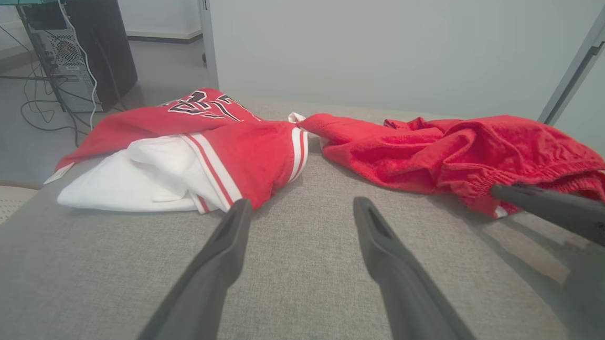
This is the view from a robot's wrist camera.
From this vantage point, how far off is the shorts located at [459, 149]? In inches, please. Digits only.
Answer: 9.3
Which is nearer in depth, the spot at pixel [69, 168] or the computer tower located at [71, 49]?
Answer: spot at pixel [69, 168]
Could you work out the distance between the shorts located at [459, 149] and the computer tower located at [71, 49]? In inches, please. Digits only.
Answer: 55.1
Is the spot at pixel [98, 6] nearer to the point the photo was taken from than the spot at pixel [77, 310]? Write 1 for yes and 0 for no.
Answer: 0
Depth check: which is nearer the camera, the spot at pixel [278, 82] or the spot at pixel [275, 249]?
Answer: spot at pixel [275, 249]
